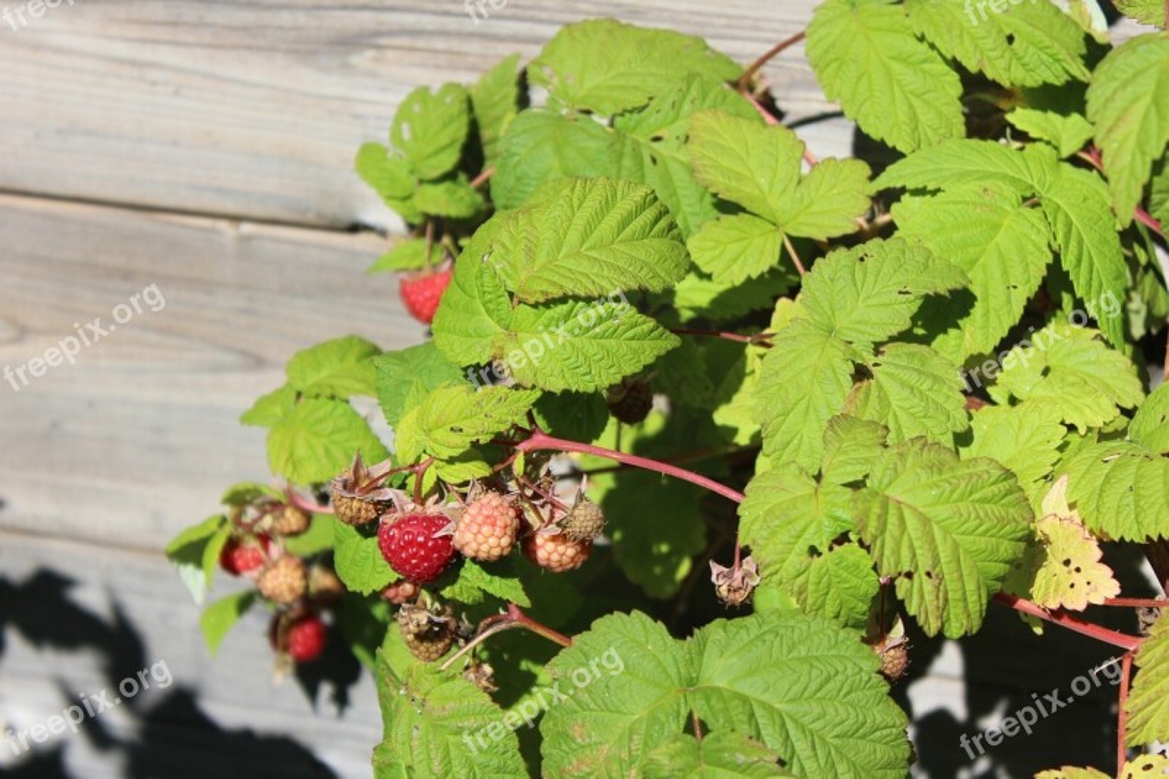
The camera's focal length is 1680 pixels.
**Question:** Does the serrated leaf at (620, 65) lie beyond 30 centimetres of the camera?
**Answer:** yes

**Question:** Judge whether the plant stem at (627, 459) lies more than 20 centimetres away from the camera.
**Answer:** yes

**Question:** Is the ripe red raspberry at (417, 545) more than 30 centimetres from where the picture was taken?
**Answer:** yes

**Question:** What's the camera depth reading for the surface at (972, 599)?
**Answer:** 40.9 centimetres

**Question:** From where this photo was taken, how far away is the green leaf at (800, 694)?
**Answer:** 41.9 centimetres

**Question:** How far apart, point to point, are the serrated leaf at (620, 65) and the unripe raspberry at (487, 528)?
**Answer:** 16.7 centimetres

